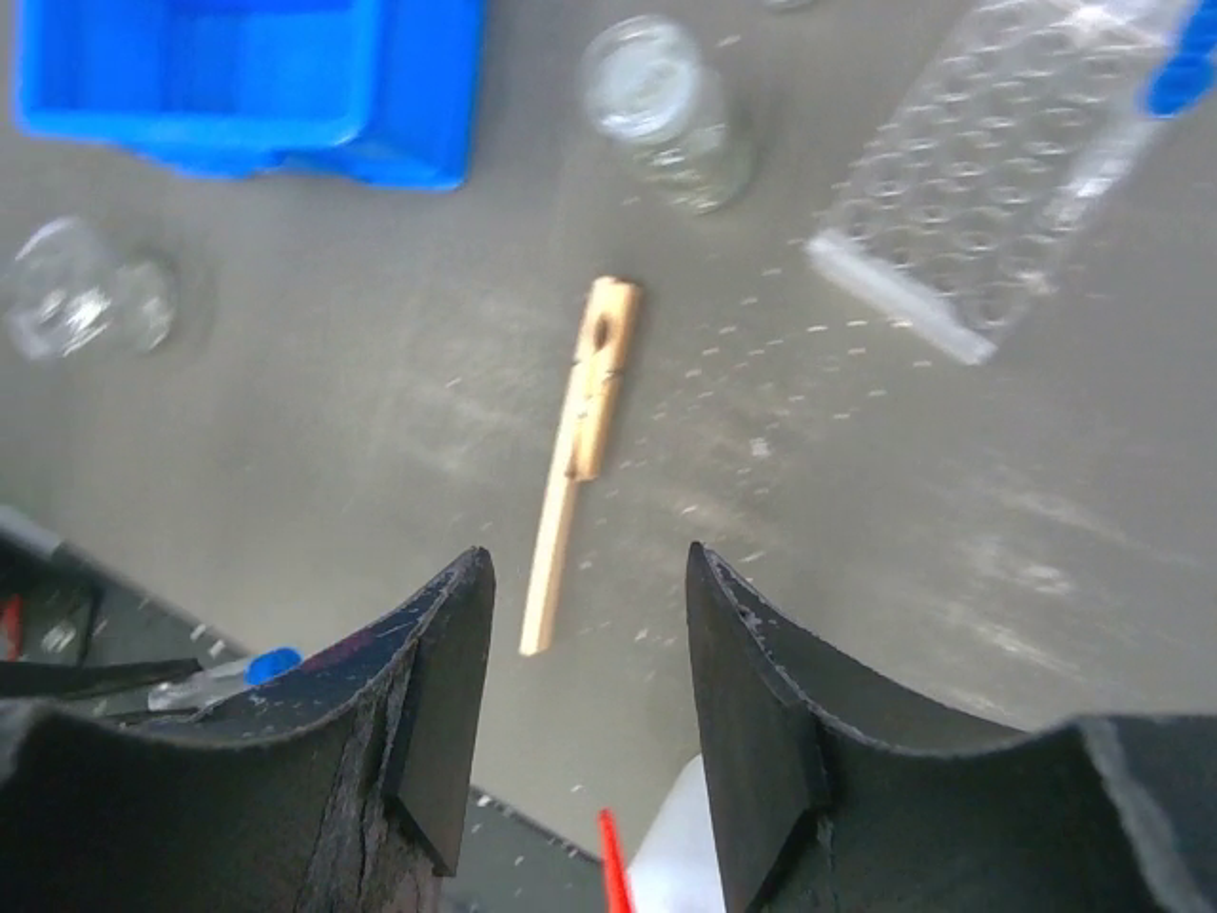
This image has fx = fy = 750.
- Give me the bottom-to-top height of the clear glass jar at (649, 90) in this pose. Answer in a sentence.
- It stands 8.9 cm high.
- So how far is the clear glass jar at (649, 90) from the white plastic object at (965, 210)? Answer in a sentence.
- My estimate is 12.6 cm.
